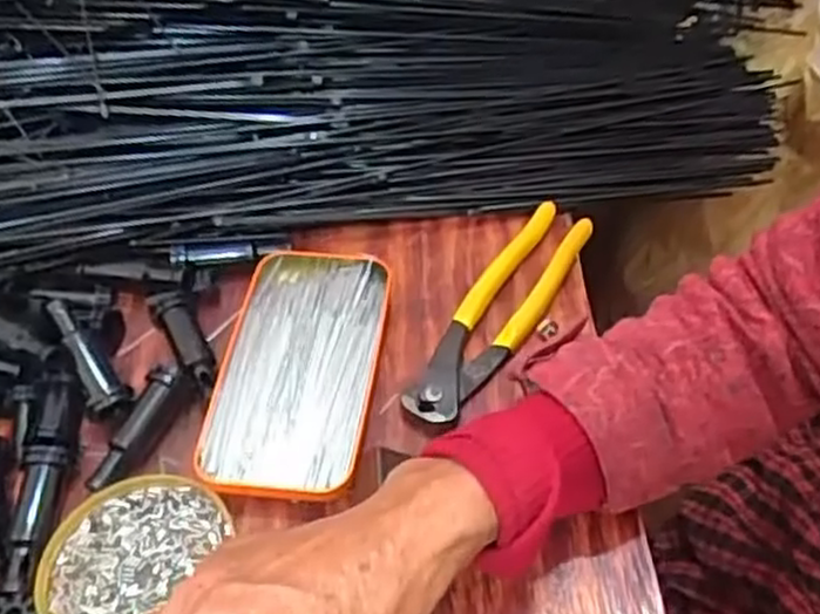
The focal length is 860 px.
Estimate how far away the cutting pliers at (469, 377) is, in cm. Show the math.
Edge pixels: (582, 218), (427, 424)
True size across the line of sight: about 14.3 cm
Size in pixels = sqrt((582 - 427)^2 + (424 - 218)^2) = 258 px
Depth = focal length * true size / size in pixels = 860 * 14.3 / 258 = 47.7 cm
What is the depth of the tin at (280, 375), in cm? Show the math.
Edge pixels: (327, 253), (268, 498)
True size across the line of sight: about 13.0 cm
Size in pixels = sqrt((327 - 268)^2 + (498 - 253)^2) = 252 px
Depth = focal length * true size / size in pixels = 860 * 13.0 / 252 = 44.4 cm
